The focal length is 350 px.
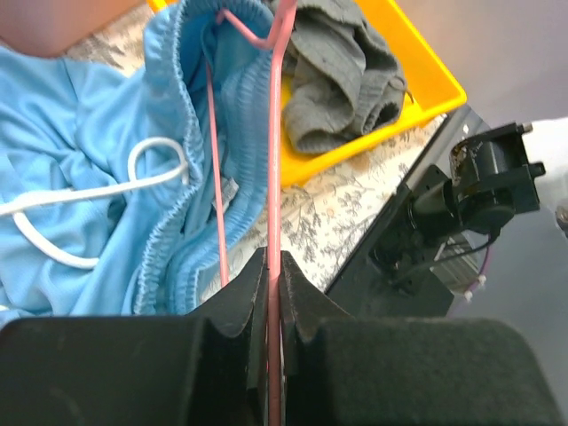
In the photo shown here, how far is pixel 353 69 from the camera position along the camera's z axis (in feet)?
1.30

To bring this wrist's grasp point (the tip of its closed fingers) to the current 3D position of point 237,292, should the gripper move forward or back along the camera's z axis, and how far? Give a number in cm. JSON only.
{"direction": "back", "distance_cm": 5.3}

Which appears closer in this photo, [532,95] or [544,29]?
[544,29]

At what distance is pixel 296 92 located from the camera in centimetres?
40.5

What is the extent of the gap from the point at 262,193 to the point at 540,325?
1.424ft

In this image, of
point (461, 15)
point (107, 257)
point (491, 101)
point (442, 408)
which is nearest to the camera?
point (442, 408)

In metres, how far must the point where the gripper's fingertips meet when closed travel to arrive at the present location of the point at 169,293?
0.13

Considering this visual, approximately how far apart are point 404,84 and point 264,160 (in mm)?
260

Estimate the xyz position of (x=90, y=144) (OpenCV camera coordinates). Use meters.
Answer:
(-0.147, -0.056, 0.271)

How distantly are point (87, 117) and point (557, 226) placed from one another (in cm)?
69.3

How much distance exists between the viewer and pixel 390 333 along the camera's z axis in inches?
1.31

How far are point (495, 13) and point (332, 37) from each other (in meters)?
0.28

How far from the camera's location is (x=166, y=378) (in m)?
0.03

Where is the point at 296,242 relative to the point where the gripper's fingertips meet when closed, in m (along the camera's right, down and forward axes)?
(0.022, 0.009, 0.207)

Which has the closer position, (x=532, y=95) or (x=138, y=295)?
(x=138, y=295)

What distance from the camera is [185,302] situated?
0.780 ft

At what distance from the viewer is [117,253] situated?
22.9 centimetres

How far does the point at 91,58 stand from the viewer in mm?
347

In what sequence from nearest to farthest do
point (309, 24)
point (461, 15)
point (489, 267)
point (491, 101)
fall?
point (309, 24) < point (489, 267) < point (461, 15) < point (491, 101)

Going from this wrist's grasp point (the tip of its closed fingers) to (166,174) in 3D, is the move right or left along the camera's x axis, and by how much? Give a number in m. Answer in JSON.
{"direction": "left", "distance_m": 0.079}

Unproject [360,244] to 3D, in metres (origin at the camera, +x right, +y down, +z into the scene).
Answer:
(0.094, 0.032, 0.391)

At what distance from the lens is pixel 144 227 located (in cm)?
25.1

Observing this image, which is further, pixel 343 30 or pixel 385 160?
pixel 385 160

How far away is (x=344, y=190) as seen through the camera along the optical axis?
0.41 meters

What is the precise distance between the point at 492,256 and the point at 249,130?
0.40m

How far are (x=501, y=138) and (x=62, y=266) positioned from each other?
0.38 meters

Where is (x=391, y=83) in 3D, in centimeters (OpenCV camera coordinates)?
(13.9, -16.0, 41.9)
